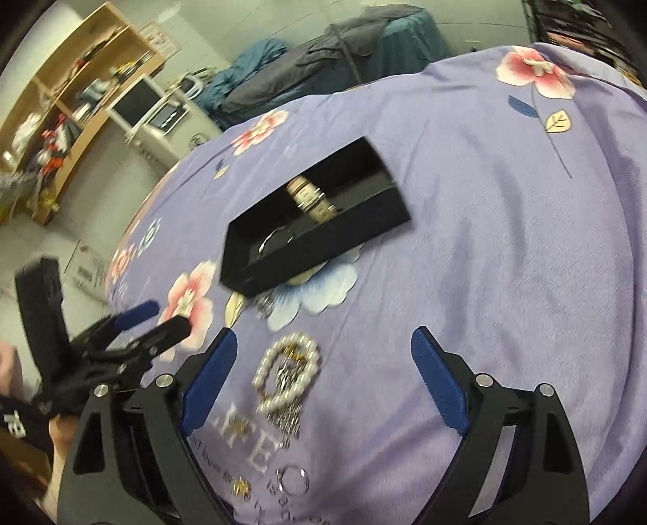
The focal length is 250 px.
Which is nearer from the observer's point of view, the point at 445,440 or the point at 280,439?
the point at 445,440

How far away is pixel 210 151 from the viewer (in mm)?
677

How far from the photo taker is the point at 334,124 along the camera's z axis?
0.365m

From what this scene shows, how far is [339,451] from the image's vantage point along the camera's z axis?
0.427 feet

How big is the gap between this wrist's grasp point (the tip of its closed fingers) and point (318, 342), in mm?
66

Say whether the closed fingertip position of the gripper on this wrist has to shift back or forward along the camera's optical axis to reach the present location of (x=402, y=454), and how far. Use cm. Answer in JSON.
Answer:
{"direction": "back", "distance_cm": 2.1}

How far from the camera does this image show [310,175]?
0.846 ft

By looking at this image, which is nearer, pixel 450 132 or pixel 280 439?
pixel 280 439

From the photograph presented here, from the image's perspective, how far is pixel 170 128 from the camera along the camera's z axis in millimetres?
1095

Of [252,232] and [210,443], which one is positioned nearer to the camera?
[210,443]

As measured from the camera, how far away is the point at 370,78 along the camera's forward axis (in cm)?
72.8

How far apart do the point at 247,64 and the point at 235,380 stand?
6.586ft

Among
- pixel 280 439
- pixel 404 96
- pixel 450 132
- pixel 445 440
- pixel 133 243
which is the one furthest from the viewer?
pixel 133 243

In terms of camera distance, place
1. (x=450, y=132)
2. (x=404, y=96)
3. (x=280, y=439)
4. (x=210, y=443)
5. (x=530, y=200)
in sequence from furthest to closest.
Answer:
1. (x=404, y=96)
2. (x=450, y=132)
3. (x=210, y=443)
4. (x=280, y=439)
5. (x=530, y=200)

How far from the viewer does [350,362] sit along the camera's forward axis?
0.540ft

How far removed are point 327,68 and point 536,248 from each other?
0.957m

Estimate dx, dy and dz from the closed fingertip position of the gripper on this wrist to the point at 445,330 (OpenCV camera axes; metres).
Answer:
(0.075, 0.007, 0.008)

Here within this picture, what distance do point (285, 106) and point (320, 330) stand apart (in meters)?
0.545

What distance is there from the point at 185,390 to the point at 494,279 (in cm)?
17.3

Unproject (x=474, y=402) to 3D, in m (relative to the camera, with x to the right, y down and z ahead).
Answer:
(0.051, 0.047, 0.062)

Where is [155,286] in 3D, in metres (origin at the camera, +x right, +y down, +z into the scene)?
(-0.335, 0.051, 0.415)

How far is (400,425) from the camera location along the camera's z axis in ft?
0.392

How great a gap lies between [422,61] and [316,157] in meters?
0.783

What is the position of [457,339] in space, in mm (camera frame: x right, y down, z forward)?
(82, 47, 129)

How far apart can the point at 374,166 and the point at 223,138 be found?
64.0cm

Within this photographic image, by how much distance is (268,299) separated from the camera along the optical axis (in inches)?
9.78

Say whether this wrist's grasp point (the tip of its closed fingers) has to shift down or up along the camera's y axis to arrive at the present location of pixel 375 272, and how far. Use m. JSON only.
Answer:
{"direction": "up", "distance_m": 0.027}
